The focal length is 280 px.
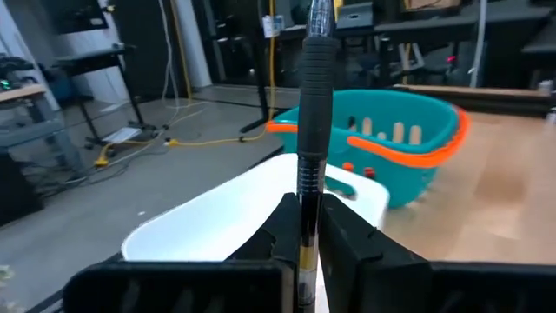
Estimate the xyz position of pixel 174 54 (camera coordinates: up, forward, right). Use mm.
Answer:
(1520, 4054, -1541)

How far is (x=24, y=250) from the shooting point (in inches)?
64.82

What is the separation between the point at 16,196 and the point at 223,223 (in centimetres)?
256.2

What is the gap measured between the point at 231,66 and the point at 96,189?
9.032ft

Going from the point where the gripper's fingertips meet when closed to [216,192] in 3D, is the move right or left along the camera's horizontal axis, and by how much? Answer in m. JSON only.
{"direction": "left", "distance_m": 0.072}

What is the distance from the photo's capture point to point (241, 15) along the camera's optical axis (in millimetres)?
2188

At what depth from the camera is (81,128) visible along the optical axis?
11.831ft

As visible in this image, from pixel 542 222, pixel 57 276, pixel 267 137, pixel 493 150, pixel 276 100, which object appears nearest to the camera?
pixel 542 222

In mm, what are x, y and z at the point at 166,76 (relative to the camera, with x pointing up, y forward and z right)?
(1192, 4056, -1654)

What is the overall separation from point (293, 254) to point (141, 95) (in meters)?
4.536

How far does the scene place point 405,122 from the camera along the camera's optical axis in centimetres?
41.2

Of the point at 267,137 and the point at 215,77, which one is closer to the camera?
the point at 267,137

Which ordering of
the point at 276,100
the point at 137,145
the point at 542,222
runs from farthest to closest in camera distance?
the point at 276,100 > the point at 137,145 > the point at 542,222

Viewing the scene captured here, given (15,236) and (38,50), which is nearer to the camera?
(15,236)

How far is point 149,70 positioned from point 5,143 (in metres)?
2.080

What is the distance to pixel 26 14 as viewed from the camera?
362.8cm

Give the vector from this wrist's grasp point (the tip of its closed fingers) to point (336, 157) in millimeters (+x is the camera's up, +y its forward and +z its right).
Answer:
(21, 226, 57)

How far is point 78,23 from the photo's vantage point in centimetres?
306.5

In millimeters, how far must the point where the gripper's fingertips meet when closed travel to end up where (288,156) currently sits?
216

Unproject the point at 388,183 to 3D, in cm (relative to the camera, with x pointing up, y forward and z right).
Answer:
(-2.8, 31.5, 12.2)

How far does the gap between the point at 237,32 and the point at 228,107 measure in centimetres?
146.0

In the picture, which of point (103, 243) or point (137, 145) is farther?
point (137, 145)

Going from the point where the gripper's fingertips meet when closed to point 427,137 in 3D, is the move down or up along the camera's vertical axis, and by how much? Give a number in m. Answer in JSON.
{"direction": "up", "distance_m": 0.048}

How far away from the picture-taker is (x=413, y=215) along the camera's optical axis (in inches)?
12.88

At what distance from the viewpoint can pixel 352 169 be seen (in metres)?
0.331

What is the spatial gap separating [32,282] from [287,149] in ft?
5.748

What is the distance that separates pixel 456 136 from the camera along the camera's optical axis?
0.308 metres
